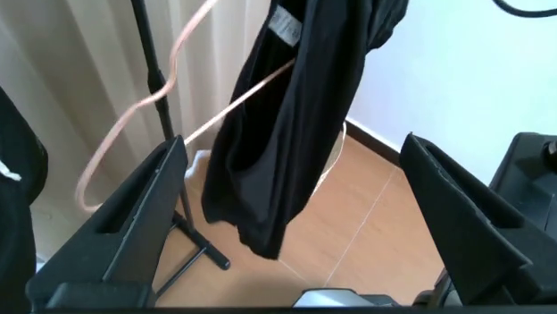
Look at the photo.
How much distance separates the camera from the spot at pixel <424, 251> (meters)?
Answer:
1.31 metres
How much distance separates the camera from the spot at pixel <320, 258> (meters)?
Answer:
1.23 metres
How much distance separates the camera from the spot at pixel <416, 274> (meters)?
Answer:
1.24 metres
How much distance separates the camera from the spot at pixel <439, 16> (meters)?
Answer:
1.11 metres
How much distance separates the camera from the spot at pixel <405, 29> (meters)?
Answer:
1.21 metres
